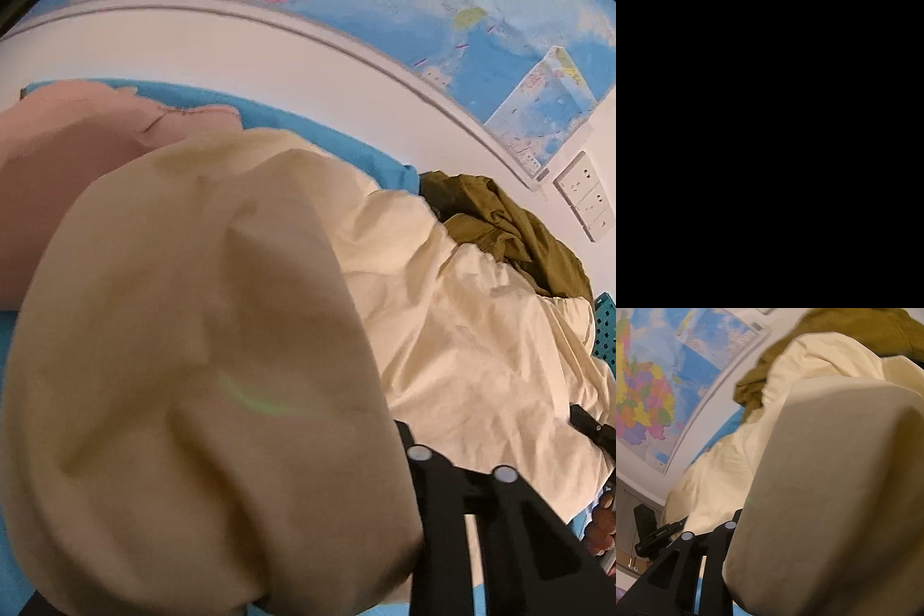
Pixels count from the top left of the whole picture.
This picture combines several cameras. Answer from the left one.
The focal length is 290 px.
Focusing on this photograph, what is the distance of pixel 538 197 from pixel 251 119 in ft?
1.48

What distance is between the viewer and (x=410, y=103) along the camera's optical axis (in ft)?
0.88

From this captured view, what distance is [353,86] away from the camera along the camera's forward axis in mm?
256

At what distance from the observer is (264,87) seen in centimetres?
25.5

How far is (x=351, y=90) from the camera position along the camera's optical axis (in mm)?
260

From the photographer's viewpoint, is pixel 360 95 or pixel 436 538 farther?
pixel 360 95

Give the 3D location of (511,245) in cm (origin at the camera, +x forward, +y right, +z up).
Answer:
(28.0, 24.0, 7.9)

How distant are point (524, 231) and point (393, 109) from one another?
221 mm

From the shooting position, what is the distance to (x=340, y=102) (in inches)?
10.77

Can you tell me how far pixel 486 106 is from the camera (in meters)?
0.25

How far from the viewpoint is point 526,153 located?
290 millimetres

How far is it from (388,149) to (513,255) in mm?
204

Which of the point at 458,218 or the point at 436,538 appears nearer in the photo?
the point at 436,538

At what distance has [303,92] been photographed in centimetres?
26.3

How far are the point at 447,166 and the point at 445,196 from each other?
0.06m

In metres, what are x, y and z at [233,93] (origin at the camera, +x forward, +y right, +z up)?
(0.254, -0.087, 0.243)
